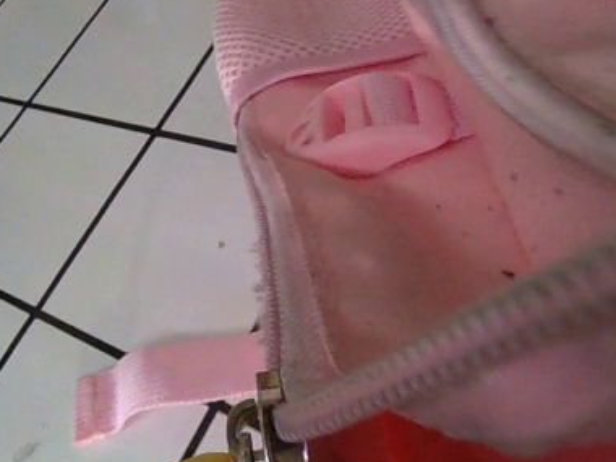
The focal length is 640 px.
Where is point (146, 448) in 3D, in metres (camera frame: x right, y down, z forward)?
(-0.055, 0.074, 0.212)

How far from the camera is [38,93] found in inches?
13.62

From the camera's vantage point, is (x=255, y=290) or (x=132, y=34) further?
(x=132, y=34)

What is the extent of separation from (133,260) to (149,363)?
0.168ft

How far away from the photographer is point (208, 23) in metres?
0.330

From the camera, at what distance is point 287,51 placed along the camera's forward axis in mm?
193

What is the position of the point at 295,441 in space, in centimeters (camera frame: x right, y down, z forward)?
(-0.2, 2.8, 8.3)

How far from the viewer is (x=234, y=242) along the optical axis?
0.815 ft

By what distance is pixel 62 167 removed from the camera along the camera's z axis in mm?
305

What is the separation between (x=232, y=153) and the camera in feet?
0.902

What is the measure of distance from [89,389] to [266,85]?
13.0cm

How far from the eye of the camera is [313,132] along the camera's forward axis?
0.571 feet

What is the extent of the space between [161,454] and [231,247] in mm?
82

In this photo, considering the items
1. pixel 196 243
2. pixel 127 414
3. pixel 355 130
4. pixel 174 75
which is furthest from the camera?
pixel 174 75

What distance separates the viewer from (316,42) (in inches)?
7.68

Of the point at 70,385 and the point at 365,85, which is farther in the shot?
the point at 70,385

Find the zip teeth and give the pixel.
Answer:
(521,321)

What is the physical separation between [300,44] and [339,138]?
1.62 inches
